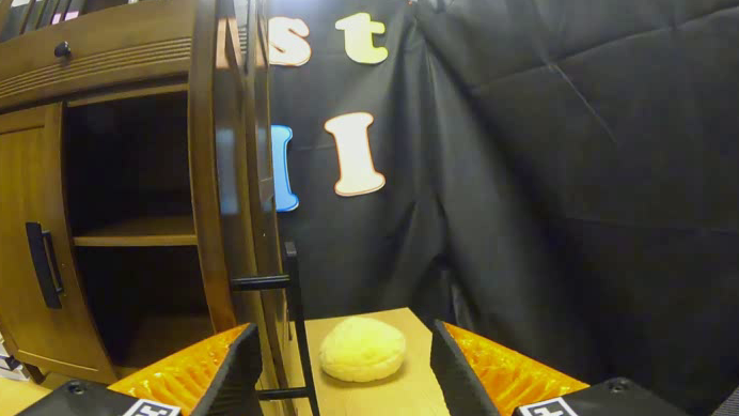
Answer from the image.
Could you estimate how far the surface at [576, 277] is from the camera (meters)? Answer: 0.685 meters
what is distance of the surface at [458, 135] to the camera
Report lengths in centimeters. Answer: 105.9 centimeters
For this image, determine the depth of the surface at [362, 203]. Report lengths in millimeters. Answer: 1255 millimeters
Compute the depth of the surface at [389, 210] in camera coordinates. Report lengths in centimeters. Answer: 128.0 centimeters
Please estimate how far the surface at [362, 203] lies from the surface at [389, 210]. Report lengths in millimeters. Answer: 105 millimeters
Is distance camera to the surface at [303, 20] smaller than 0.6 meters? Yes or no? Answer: no
